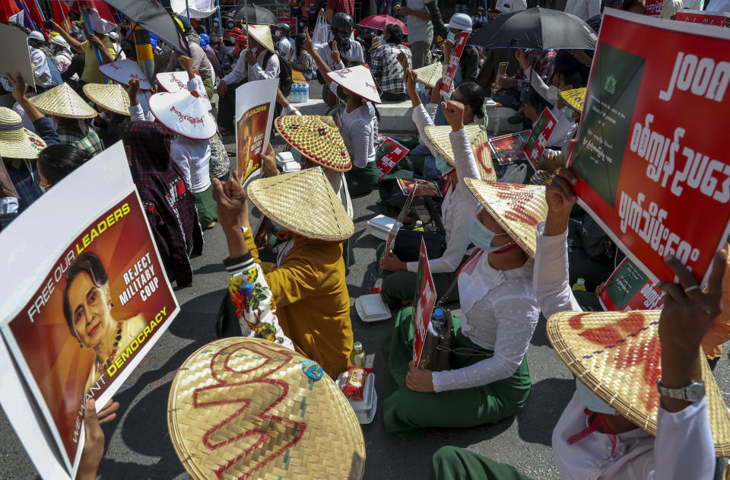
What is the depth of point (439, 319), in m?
2.824
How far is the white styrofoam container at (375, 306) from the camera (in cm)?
393.7
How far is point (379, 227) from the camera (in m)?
5.117
